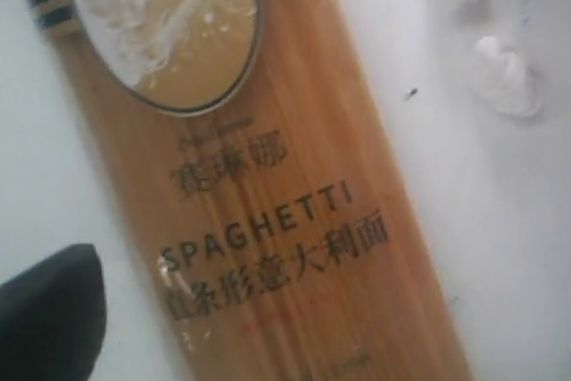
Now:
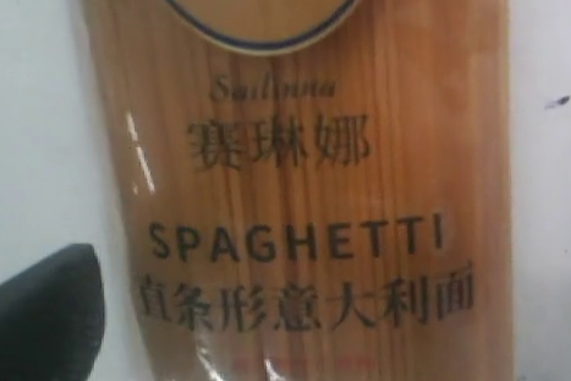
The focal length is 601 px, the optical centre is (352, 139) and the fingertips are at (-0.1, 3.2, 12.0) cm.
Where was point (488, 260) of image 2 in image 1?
[388, 203]
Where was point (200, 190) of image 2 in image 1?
[187, 213]
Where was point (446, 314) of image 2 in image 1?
[370, 246]
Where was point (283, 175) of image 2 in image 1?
[237, 185]
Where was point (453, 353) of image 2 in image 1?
[384, 273]
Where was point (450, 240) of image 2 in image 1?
[356, 195]
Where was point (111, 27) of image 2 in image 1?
[109, 128]
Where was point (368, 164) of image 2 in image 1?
[288, 161]
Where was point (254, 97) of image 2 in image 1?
[207, 140]
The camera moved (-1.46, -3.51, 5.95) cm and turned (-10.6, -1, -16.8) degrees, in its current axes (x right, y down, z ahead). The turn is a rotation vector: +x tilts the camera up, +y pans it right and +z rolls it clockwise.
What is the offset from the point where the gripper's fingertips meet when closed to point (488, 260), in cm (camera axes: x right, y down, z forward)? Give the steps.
In image 1: (388, 203)
Lens distortion: small
Without the rotation = (388, 203) rotated by (10.6, 1, 16.8) degrees = (394, 102)
Shift in y = 102 − 260 = -158 px
Pixels from centre = 102 − 139 = -37 px
Depth = (focal length × move down − pixels from centre × move ahead) ÷ shift = (601 × (-3.51) − (-37) × 5.95) ÷ (-158) = (-2109.51 − (-220.15)) ÷ (-158) = -1889.36 ÷ (-158) = 12.0 cm
Right of the camera = (x − centre x) × depth ÷ focal length = (488 − 352) × 12.0 ÷ 601 = 2.7 cm
Down from the camera = (y − centre y) × depth ÷ focal length = (260 − 139) × 12.0 ÷ 601 = 2.4 cm
Offset = (right, down, depth) − fingertips = (2.7, 2.4, 12.0) − (-0.1, 3.2, 12.0) = (2.8, -0.8, 0.0) cm
Between the fingers? maybe
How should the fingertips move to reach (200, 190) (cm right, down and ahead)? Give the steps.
In image 1: (187, 213)
Lens distortion: small
Without the rotation = (187, 213) rotated by (10.6, 1, 16.8) degrees = (200, 54)
Shift in y = 54 − 190 = -136 px
Pixels from centre = 54 − 139 = -85 px
Depth = (focal length × move down − pixels from centre × move ahead) ÷ shift = (601 × (-3.51) − (-85) × 5.95) ÷ (-136) = (-2109.51 − (-505.75)) ÷ (-136) = -1603.76 ÷ (-136) = 11.8 cm
Right of the camera = (x − centre x) × depth ÷ focal length = (200 − 352) × 11.8 ÷ 601 = -3.0 cm
Down from the camera = (y − centre y) × depth ÷ focal length = (190 − 139) × 11.8 ÷ 601 = 1.0 cm
Offset = (right, down, depth) − fingertips = (-3.0, 1.0, 11.8) − (-0.1, 3.2, 12.0) = (-2.9, -2.2, -0.2) cm
Between the fingers? no
